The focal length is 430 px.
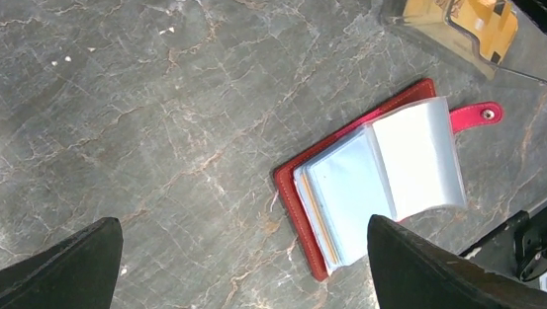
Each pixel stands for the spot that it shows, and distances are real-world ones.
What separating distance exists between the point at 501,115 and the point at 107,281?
0.398m

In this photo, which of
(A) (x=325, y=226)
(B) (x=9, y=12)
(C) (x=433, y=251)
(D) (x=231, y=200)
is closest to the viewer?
(C) (x=433, y=251)

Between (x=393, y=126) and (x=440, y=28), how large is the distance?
8.2 centimetres

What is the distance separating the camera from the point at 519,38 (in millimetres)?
408

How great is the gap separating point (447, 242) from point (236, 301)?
0.727 feet

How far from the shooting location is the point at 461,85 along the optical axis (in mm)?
382

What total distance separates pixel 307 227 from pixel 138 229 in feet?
0.406

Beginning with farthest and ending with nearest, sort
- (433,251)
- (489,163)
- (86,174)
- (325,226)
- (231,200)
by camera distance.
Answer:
(489,163)
(325,226)
(231,200)
(86,174)
(433,251)

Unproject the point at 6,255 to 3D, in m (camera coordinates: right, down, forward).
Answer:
(-0.150, 0.057, 0.228)

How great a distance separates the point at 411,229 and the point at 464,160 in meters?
0.083

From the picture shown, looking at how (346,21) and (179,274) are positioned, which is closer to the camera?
(179,274)

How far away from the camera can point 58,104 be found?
228 mm

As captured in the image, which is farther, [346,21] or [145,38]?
[346,21]

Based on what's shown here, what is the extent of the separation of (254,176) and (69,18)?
0.149 m

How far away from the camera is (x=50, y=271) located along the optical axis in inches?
3.61

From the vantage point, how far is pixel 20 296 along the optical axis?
7.9cm

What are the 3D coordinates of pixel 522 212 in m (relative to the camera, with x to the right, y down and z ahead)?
(0.267, 0.063, 0.472)

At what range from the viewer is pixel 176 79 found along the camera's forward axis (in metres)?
0.258

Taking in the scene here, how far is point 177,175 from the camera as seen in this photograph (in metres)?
0.269

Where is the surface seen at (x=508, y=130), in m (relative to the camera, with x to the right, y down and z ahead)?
(0.228, -0.023, 0.429)

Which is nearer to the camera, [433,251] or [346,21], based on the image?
[433,251]

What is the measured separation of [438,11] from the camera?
0.328 metres

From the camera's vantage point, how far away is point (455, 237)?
0.420 meters
